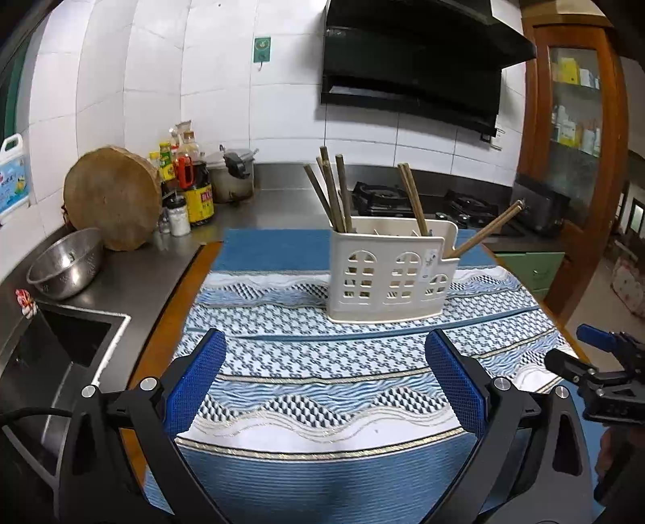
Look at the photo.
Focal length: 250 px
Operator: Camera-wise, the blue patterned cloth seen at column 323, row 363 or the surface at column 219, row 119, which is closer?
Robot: The blue patterned cloth seen at column 323, row 363
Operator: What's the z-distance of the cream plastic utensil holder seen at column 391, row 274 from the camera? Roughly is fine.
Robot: Roughly 13 inches
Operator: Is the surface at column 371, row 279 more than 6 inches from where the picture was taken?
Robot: Yes
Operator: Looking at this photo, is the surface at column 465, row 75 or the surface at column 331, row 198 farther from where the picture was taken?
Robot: The surface at column 465, row 75
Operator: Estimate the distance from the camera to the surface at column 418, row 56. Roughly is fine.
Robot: Roughly 28 inches
